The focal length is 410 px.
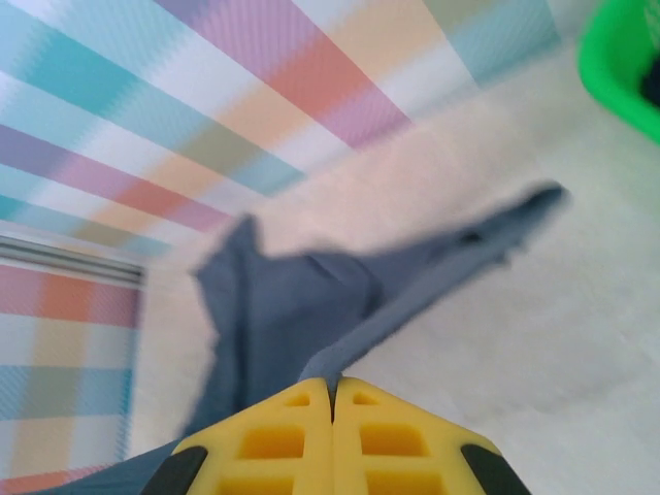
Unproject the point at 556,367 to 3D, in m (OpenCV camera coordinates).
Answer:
(0.195, 0.100, 0.339)

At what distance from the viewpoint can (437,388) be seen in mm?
399

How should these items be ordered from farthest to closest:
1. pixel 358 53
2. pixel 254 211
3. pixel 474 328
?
pixel 254 211 → pixel 358 53 → pixel 474 328

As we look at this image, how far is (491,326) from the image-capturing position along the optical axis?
382mm

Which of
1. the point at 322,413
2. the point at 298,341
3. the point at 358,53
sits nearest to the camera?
the point at 322,413

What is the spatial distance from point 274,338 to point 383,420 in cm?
49.9

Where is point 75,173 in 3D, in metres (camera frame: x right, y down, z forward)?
(-0.353, -0.106, 0.568)

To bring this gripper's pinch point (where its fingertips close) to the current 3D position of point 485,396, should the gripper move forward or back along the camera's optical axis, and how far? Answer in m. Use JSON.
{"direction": "forward", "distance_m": 0.276}

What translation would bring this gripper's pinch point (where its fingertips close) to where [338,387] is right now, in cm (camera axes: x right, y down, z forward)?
(0.1, -0.6, -0.8)

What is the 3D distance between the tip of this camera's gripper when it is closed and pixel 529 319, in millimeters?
327

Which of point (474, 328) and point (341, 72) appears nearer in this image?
point (474, 328)

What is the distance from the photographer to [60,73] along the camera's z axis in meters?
0.412

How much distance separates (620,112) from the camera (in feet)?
0.898

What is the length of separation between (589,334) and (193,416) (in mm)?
543

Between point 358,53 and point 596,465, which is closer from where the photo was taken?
point 596,465

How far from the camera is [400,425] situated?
7.0cm

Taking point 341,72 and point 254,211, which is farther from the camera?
point 254,211

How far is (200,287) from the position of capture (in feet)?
2.298

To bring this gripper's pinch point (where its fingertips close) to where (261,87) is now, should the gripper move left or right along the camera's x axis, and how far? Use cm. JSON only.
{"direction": "left", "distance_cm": 7.3}

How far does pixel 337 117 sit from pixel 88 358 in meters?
0.673

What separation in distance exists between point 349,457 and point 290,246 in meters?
0.530

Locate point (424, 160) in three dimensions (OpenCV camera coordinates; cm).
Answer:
(11.7, -10.5, 47.8)

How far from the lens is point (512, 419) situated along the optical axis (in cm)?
35.0

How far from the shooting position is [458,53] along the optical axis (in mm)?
428

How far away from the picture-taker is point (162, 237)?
30.31 inches

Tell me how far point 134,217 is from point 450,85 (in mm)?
539
